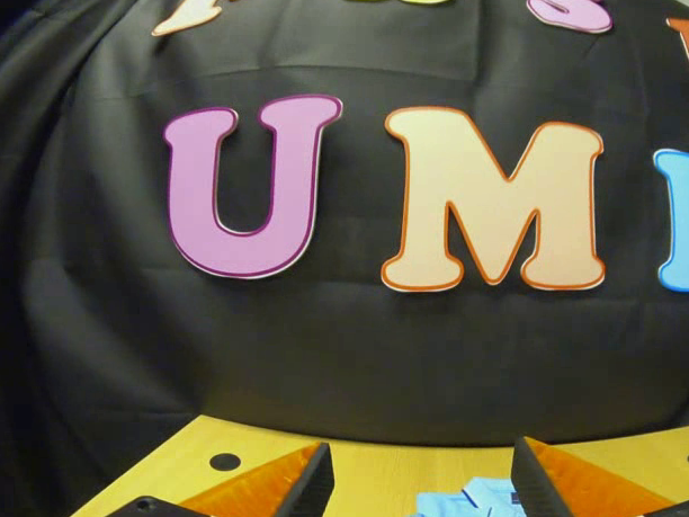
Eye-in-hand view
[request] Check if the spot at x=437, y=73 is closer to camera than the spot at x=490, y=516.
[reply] no
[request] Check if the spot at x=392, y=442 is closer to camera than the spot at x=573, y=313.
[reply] no
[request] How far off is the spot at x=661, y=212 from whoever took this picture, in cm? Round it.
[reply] approx. 40cm
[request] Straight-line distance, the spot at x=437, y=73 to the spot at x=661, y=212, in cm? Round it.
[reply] approx. 43cm
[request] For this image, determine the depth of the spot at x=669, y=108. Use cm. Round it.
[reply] approx. 39cm
